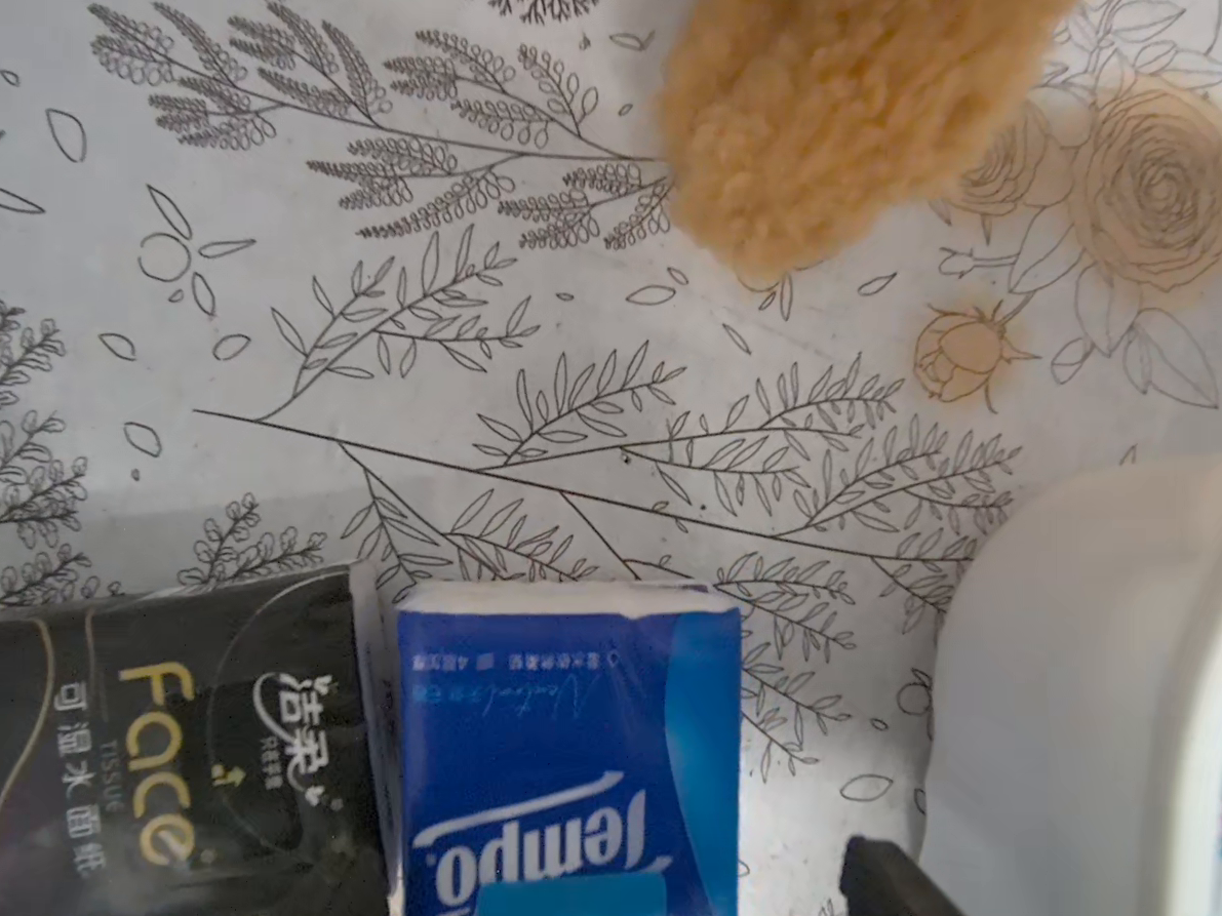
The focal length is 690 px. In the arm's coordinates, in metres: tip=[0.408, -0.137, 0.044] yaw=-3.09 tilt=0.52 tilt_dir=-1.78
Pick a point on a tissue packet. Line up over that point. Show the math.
Tissue packet: pixel (563, 800)
Going straight down, the gripper lands at: (595, 857)
Gap right in the picture ≈ -0.005 m
Gap up in the picture ≈ 0.007 m
Picture right, in the arm's axes = (cos(yaw), sin(yaw)) = (cos(-3.09), sin(-3.09)) = (-0.999, -0.052)
Picture up, in the arm's axes = (-sin(yaw), cos(yaw)) = (0.052, -0.999)
Move = gap right * picture right + gap up * picture up = -0.005 * (-0.999, -0.052) + 0.007 * (0.052, -0.999) = (0.005, -0.007) m
Target = tip + move = (0.408, -0.137) + (0.005, -0.007) = (0.413, -0.144) m
Distance to move = sqrt(0.005^2 + (-0.007)^2) = 0.009 m
Lined up already (within 0.02 m)? 0.009 < 0.02, so yes
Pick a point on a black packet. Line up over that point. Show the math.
Black packet: pixel (126, 781)
Going straight down, the gripper lands at: (595, 857)
Gap right in the picture ≈ -0.065 m
Gap up in the picture ≈ 0.011 m
Picture right, in the arm's axes = (cos(yaw), sin(yaw)) = (cos(-3.09), sin(-3.09)) = (-0.999, -0.052)
Picture up, in the arm's axes = (-sin(yaw), cos(yaw)) = (0.052, -0.999)
Move = gap right * picture right + gap up * picture up = -0.065 * (-0.999, -0.052) + 0.011 * (0.052, -0.999) = (0.066, -0.008) m
Target = tip + move = (0.408, -0.137) + (0.066, -0.008) = (0.474, -0.145) m
Distance to move = sqrt(0.066^2 + (-0.008)^2) = 0.066 m
Lined up already (within 0.02 m)? 0.066 >= 0.02, so no
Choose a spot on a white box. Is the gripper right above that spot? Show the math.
White box: pixel (1095, 608)
Going straight down, the gripper lands at: (595, 857)
Gap right in the picture ≈ 0.064 m
Gap up in the picture ≈ 0.034 m
Picture right, in the arm's axes = (cos(yaw), sin(yaw)) = (cos(-3.09), sin(-3.09)) = (-0.999, -0.052)
Picture up, in the arm's axes = (-sin(yaw), cos(yaw)) = (0.052, -0.999)
Move = gap right * picture right + gap up * picture up = 0.064 * (-0.999, -0.052) + 0.034 * (0.052, -0.999) = (-0.062, -0.037) m
Target = tip + move = (0.408, -0.137) + (-0.062, -0.037) = (0.346, -0.174) m
Distance to move = sqrt((-0.062)^2 + (-0.037)^2) = 0.072 m
Lined up (within 0.02 m)? 0.072 >= 0.02, so no
